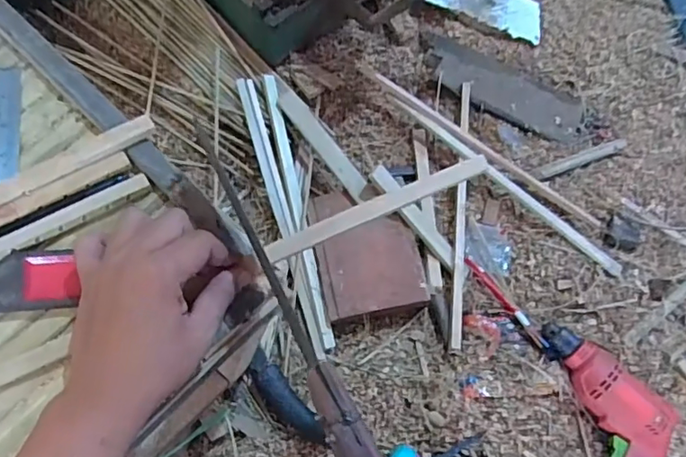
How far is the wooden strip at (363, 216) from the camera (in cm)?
42.8
